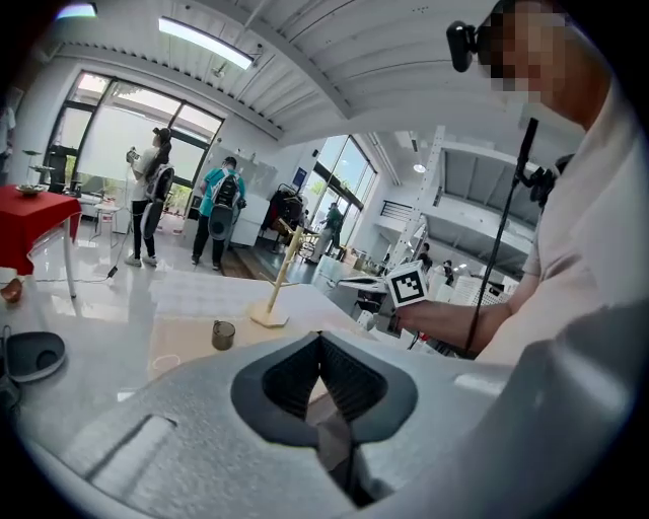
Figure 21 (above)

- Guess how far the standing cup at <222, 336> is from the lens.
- Approx. 1.0 ft
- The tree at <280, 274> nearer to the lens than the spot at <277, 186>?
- Yes
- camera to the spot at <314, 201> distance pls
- Approx. 14.9 ft
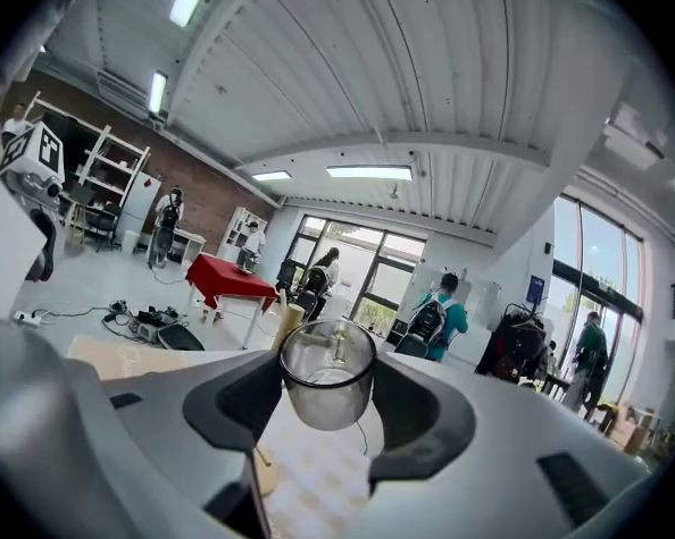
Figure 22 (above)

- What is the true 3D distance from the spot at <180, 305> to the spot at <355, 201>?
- Approx. 12.3 ft
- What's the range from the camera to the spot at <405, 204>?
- Approx. 9.9 ft
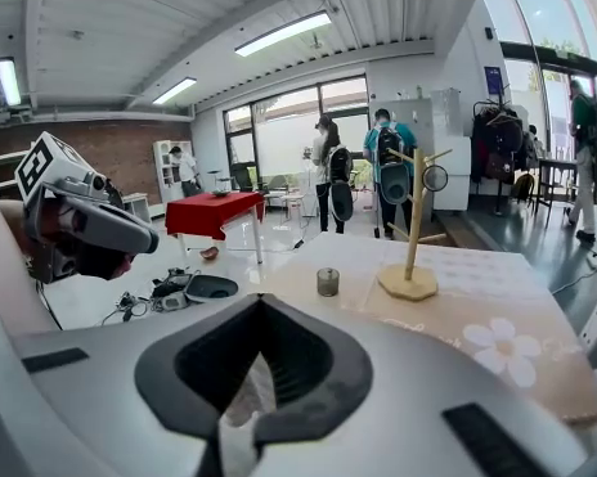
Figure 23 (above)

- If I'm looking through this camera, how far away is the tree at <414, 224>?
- Approx. 1.5 ft
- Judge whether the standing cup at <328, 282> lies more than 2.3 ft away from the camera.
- No
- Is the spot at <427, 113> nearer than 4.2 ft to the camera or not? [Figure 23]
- No
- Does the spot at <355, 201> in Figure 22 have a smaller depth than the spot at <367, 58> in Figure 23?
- No
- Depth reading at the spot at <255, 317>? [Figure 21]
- Approx. 1.5 ft
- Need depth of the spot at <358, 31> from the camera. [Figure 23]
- Approx. 6.0 ft
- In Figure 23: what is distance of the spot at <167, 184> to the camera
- Approx. 12.8 ft
